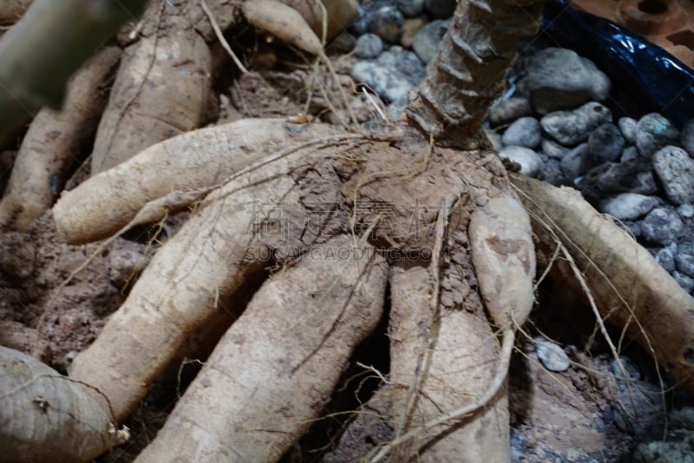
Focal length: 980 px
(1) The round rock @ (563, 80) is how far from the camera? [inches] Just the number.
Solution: 35.1
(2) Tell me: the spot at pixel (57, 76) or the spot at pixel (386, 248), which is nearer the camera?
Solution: spot at pixel (57, 76)
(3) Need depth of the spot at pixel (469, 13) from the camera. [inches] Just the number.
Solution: 28.1
